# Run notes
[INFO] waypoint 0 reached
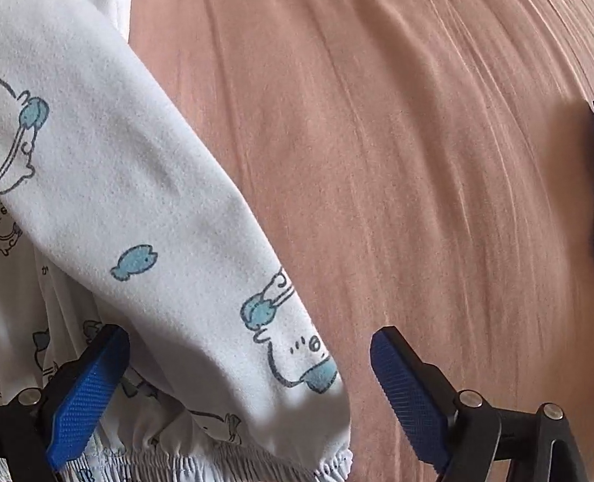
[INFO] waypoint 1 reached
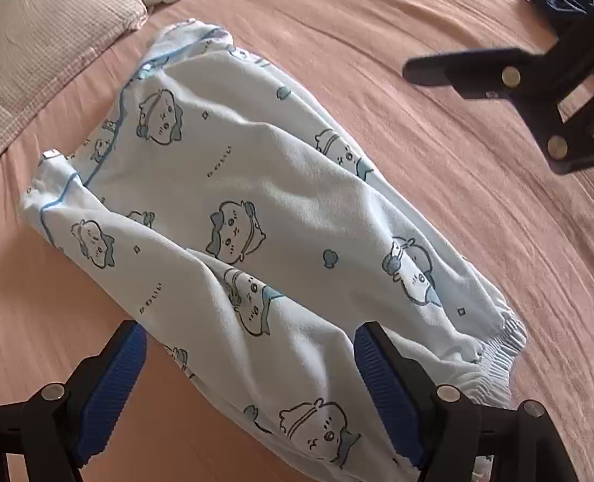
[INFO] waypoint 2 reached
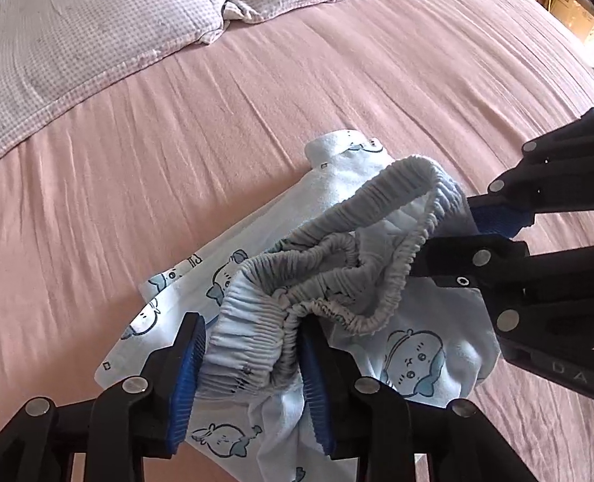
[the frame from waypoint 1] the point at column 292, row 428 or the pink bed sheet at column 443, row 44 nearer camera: the point at column 292, row 428
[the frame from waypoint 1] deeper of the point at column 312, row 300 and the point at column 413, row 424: the point at column 312, row 300
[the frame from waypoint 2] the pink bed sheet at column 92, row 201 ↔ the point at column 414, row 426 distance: 24 cm
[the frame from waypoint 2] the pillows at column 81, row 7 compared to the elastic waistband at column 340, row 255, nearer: the elastic waistband
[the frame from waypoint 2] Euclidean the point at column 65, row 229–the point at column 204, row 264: 12 cm
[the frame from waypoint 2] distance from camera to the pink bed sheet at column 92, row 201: 21 cm
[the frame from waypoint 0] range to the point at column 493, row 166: 19 cm
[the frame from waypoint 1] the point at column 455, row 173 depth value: 23 cm
